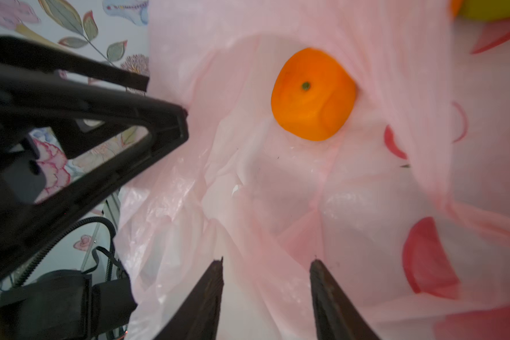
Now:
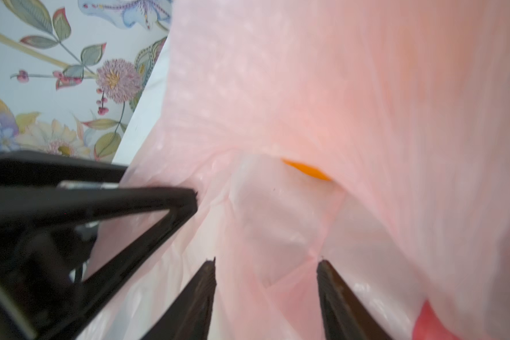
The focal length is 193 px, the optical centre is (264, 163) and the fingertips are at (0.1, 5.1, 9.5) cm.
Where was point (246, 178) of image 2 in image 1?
[253, 154]
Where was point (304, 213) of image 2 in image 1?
[305, 172]
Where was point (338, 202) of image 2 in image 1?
[333, 157]
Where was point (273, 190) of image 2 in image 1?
[277, 158]
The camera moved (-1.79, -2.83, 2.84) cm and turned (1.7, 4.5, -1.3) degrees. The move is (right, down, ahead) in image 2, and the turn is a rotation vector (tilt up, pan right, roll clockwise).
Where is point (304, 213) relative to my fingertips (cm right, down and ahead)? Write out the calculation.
Match in image 1: (305, 172)
Lens distortion: small
Without the rotation = (305, 172) rotated by (-1.7, -4.5, 1.3) degrees = (289, 178)
Shift in y = 178 - 213 = -35 px
Pixels from centre = 178 - 163 = 15 px
Depth = (focal length * move down - pixels from centre * move ahead) / shift = (193 * (-2.83) - 15 * 2.84) / (-35) = (-546.19 - 42.6) / (-35) = -588.79 / (-35) = 16.8 cm
Right of the camera: about 3.5 cm
Down from the camera: about 4.1 cm
Offset = (right, down, depth) - fingertips = (3.5, 4.1, 16.8) - (0.1, 5.1, 9.5) = (3.4, -1.0, 7.3) cm
Between the fingers? no
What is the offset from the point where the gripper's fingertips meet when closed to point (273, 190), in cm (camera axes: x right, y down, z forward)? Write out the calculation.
Match in image 1: (277, 158)
Lens distortion: small, but non-square pixels can throw off triangulation
Estimated depth: about 19.5 cm
Right of the camera: about 0.9 cm
Down from the camera: about 2.5 cm
Offset = (right, down, depth) - fingertips = (0.9, 2.5, 19.5) - (0.1, 5.1, 9.5) = (0.8, -2.6, 10.0) cm
Between the fingers? no
